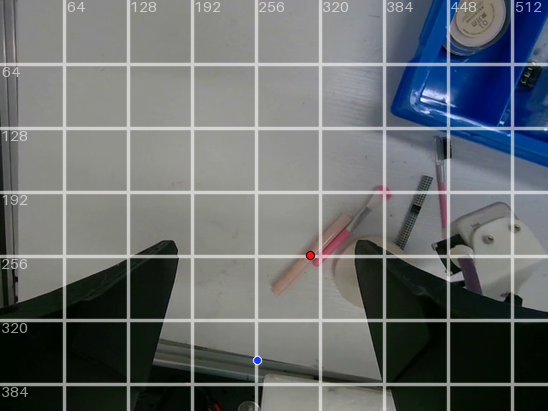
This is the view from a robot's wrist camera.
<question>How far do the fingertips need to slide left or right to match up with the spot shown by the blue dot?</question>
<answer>left: 0.8 inches</answer>
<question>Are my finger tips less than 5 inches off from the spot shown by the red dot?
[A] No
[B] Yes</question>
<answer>A</answer>
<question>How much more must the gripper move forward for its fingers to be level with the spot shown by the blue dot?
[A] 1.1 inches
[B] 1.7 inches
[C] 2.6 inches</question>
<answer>B</answer>
